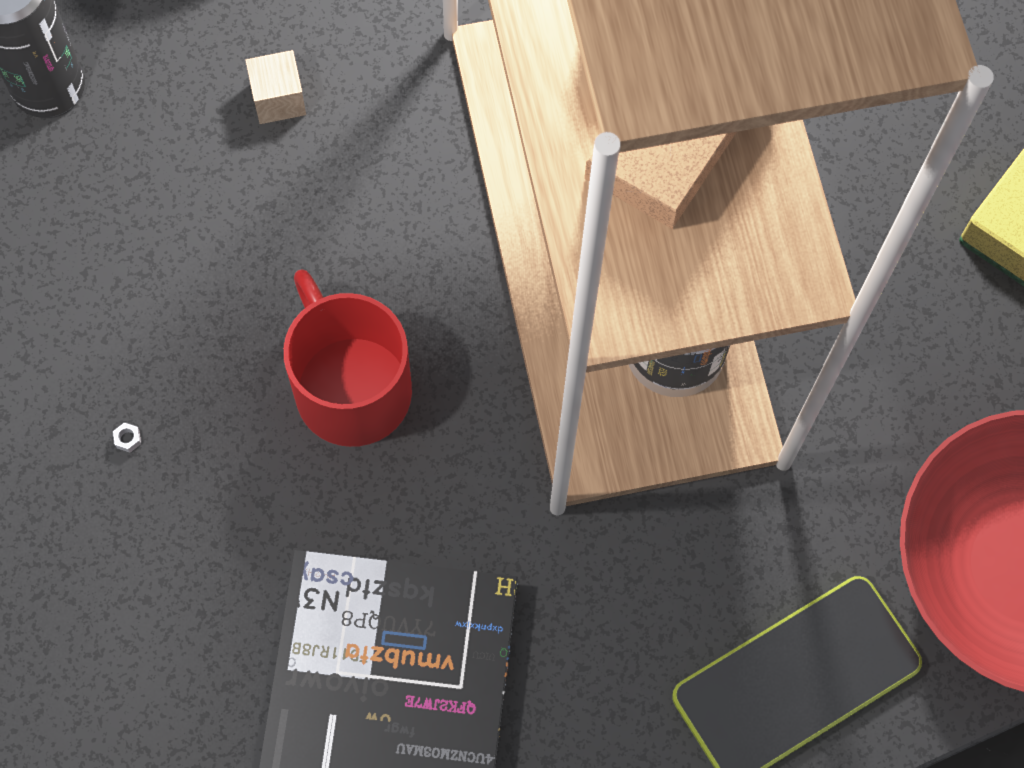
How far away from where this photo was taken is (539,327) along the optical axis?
1.245m

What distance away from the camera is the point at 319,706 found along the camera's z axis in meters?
1.142

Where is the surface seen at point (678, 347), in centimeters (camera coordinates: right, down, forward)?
(8.8, -1.9, 97.0)

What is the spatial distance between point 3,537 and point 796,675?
0.520 meters

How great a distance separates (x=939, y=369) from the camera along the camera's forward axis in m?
1.250

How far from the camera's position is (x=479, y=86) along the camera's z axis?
4.289ft

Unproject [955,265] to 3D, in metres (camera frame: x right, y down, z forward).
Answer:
(0.307, -0.082, 1.276)

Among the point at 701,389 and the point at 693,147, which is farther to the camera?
the point at 701,389

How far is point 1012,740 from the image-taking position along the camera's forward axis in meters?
1.920

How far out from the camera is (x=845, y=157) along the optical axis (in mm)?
1304

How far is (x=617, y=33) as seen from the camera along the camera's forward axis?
2.440 ft

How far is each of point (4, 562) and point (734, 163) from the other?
0.542m

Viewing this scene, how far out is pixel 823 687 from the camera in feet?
3.826

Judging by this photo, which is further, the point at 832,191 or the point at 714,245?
the point at 832,191

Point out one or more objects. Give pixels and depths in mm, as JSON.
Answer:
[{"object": "phone", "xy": [797, 678], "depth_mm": 1168}, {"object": "block", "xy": [276, 87], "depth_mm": 1278}]

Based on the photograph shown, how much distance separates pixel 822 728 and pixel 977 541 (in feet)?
0.540

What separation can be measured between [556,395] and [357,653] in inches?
8.59

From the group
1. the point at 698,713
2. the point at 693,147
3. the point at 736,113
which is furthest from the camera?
the point at 698,713
